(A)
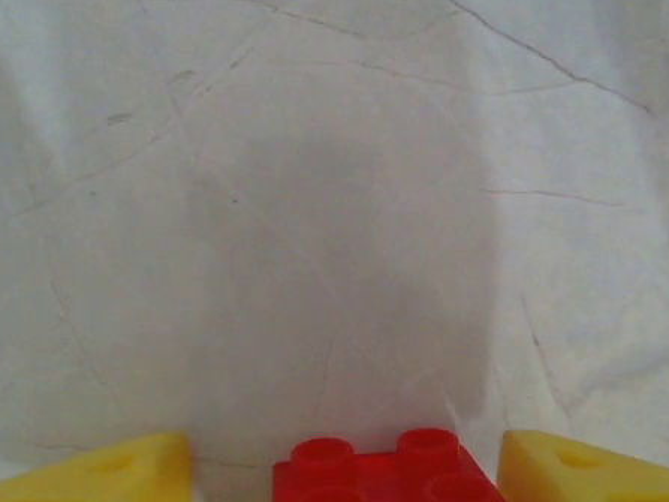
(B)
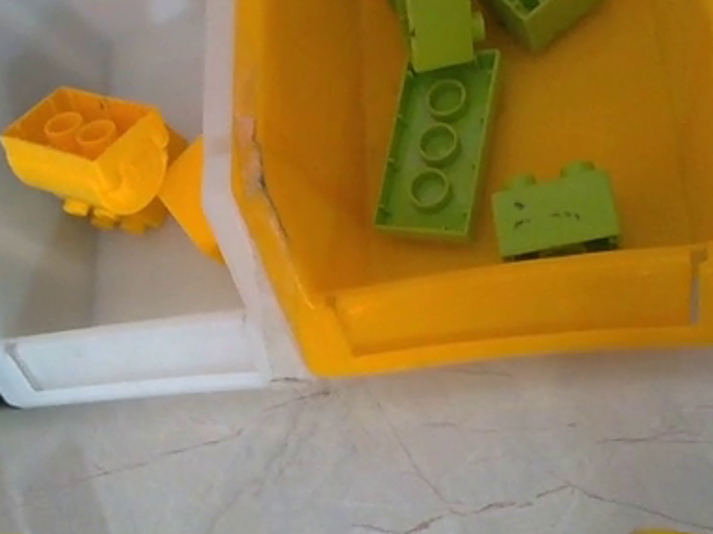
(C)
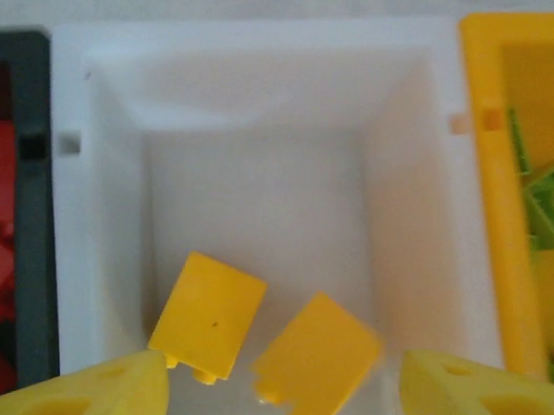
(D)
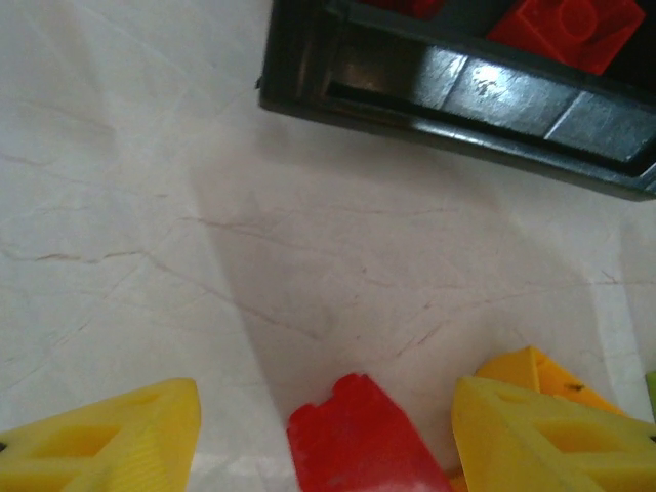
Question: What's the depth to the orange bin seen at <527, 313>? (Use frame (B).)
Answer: 7.6 inches

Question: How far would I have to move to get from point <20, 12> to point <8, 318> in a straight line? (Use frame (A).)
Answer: 1.8 inches

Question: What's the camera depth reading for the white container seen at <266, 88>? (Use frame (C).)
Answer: 5.7 inches

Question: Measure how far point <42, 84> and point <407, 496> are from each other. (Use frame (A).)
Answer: 3.1 inches

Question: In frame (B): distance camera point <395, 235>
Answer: 9.5 inches

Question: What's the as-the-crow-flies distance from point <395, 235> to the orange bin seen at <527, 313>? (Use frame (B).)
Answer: 2.5 inches

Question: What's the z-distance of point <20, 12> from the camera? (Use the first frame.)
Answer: 3.4 inches

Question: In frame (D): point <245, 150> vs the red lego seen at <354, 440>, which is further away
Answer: point <245, 150>

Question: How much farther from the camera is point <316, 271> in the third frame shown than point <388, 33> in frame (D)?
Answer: 4.1 inches

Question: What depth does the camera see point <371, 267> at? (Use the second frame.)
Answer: 9.7 inches

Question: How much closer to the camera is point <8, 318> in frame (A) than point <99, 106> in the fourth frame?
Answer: 1.0 inches

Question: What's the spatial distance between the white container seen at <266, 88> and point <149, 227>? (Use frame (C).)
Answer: 3.1 inches

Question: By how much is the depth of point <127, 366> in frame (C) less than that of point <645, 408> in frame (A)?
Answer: 0.8 inches

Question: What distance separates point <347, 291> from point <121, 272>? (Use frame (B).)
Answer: 5.1 inches

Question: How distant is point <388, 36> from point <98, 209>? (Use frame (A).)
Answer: 2.1 inches

